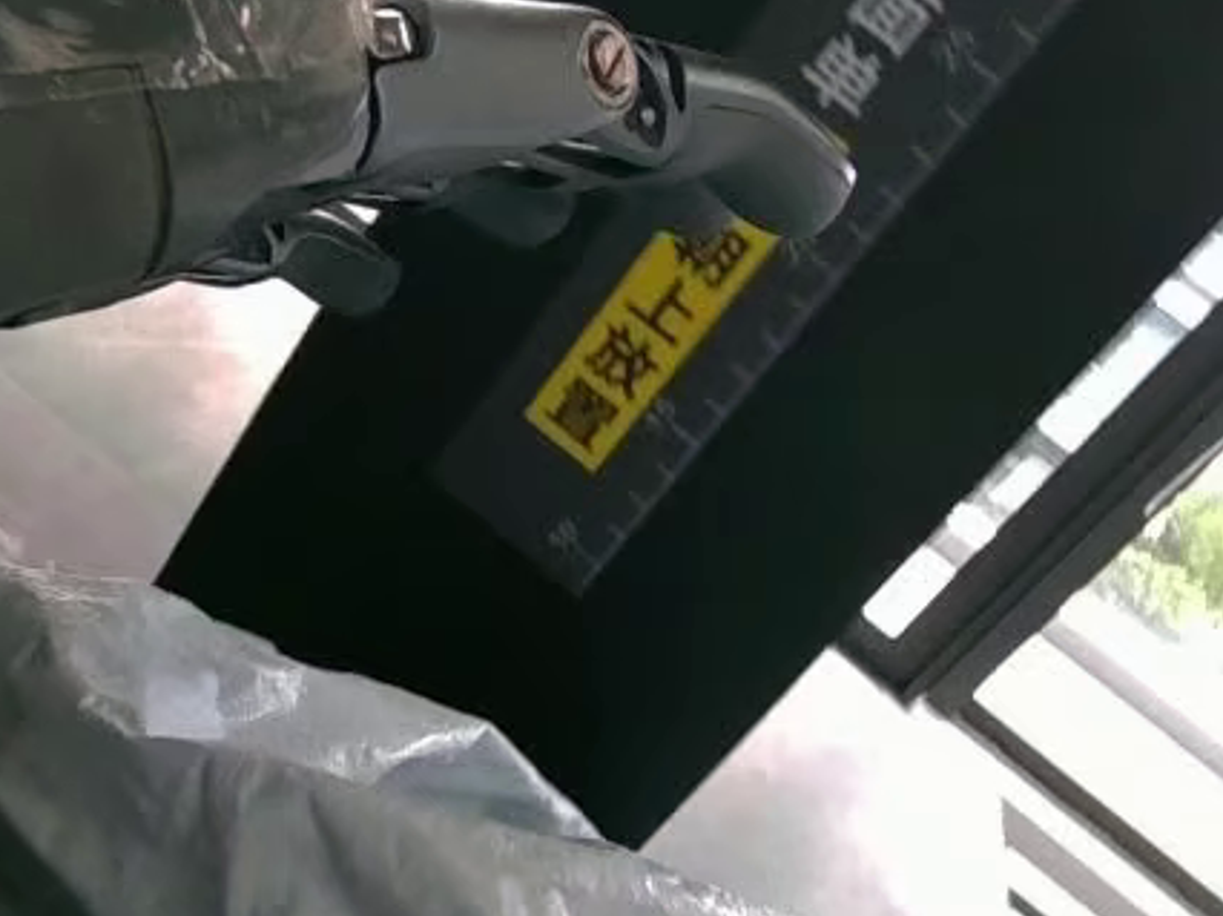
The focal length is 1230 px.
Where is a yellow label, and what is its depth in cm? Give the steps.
Pixel: (687, 274)
Edges: (610, 299), (685, 357)
Size in pixels = sqrt((685 - 610)^2 + (357 - 299)^2) = 95 px
True size ≈ 2.1 cm
Depth = focal length * true size / size in pixels = 1230 * 2.1 / 95 = 27.2 cm
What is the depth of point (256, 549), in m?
0.32
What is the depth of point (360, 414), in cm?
29.8
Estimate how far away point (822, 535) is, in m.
0.27
